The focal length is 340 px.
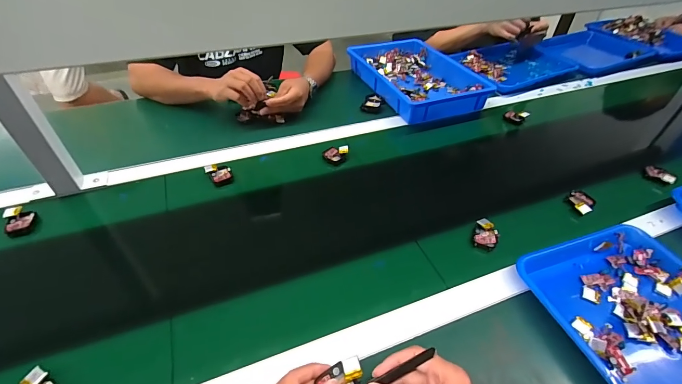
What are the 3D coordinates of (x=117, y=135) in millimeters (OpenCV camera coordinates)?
(-477, -121, 718)

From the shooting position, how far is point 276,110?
0.748 meters

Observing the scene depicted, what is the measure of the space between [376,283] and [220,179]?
1.160 feet

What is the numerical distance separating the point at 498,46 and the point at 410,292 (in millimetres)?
1044

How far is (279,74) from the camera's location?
3.529ft

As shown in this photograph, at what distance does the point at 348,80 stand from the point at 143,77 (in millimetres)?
510

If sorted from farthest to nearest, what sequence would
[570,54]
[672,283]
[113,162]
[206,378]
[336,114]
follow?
[570,54] → [336,114] → [113,162] → [672,283] → [206,378]

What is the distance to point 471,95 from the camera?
2.595ft

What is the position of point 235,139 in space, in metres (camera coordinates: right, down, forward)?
(-0.235, -0.118, 0.751)

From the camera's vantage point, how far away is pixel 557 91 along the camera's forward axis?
3.066 ft

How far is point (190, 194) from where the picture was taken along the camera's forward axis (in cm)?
60.7

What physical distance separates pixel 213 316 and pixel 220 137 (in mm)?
443

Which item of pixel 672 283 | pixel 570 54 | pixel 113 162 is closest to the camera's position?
pixel 672 283

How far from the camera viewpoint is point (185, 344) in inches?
16.15

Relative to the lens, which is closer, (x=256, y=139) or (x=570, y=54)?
(x=256, y=139)

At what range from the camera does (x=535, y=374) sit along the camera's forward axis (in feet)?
1.321

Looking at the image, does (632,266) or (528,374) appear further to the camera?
(632,266)

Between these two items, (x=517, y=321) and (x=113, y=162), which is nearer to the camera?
(x=517, y=321)

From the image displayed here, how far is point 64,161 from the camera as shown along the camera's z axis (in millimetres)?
565

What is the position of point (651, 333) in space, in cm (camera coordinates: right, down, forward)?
(39.1, 17.8, 42.3)

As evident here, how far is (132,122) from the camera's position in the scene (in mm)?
750

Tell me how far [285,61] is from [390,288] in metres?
0.845

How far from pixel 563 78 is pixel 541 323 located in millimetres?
891
